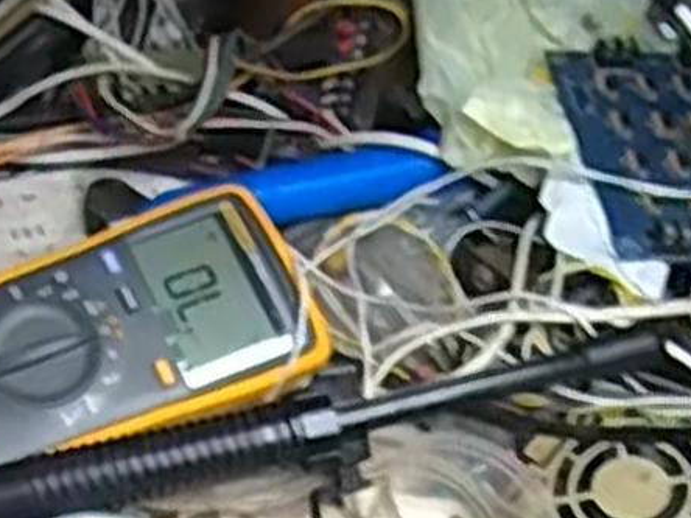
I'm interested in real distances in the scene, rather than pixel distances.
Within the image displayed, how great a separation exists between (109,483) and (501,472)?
161 millimetres

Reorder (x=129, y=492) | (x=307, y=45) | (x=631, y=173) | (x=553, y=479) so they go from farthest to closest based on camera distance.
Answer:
(x=307, y=45) > (x=631, y=173) > (x=553, y=479) > (x=129, y=492)

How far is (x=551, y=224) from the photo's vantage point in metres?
0.552

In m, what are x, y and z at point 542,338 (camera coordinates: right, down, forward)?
(0.080, 0.033, 0.523)

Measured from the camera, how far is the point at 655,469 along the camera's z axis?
0.484 m

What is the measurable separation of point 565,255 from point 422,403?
0.329 feet

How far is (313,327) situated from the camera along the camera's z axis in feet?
1.653

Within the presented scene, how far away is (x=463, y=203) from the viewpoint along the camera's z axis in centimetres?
61.2

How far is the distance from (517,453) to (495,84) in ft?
0.569

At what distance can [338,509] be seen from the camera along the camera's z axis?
488 millimetres

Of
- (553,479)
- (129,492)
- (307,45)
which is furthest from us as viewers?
(307,45)

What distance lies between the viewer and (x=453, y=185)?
1.995ft

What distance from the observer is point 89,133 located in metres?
0.615

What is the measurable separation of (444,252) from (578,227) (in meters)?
0.065

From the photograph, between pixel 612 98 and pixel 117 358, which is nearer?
pixel 117 358

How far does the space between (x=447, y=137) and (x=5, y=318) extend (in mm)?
228

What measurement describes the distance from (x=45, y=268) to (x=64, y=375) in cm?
4.8

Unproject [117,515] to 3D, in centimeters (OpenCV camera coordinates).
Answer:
(-8.2, 9.2, 44.0)

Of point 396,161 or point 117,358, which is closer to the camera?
point 117,358

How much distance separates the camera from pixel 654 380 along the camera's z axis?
518 mm

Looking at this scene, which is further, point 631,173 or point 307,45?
point 307,45

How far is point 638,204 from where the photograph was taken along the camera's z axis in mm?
563

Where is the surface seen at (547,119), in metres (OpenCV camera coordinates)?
(0.091, -0.064, 0.585)
